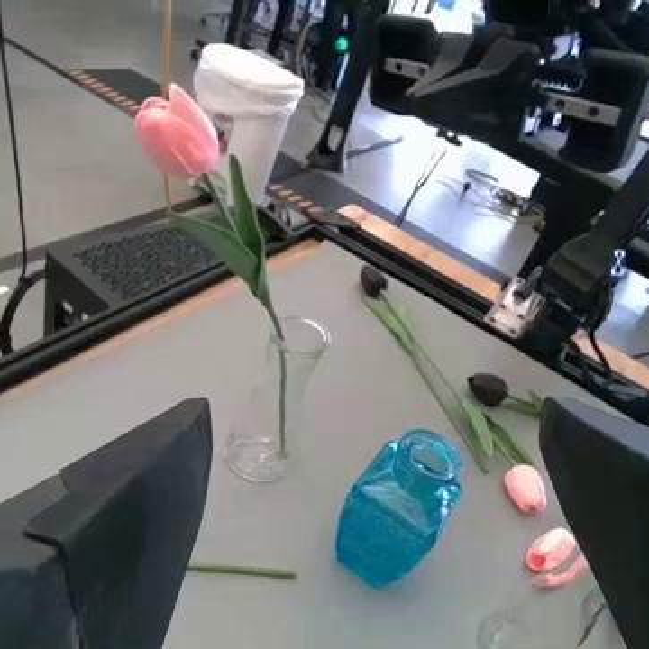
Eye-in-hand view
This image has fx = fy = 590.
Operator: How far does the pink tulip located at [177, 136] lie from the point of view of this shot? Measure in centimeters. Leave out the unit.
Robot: 28.2
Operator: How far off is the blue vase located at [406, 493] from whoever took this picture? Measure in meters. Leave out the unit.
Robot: 0.391
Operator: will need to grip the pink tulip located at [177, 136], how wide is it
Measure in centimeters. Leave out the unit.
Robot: 3.4
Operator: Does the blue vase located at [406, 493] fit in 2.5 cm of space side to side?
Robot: No.
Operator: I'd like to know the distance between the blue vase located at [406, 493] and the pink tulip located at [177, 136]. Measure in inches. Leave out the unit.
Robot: 10.3
